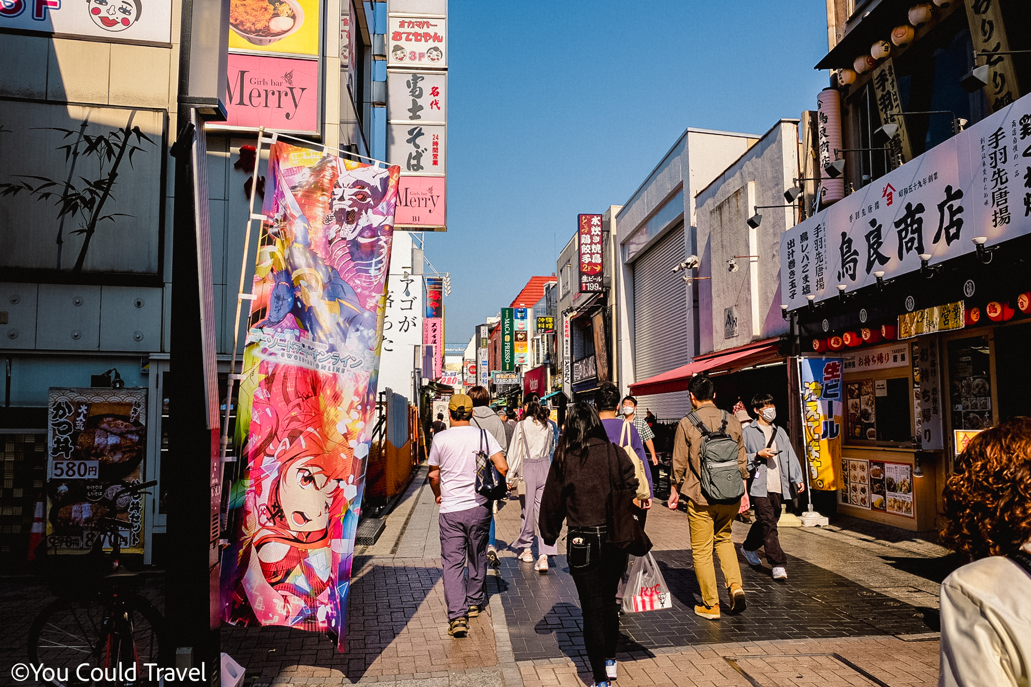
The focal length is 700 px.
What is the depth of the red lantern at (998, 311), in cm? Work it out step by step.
Edge pixels: (985, 309), (1015, 309)
Actual span ≈ 32.3 cm
Span in pixels = 1015 − 985 = 30 px
Distance from the camera = focal length × actual span ÷ span in pixels = 700 × 32.3 ÷ 30 = 753.7 cm
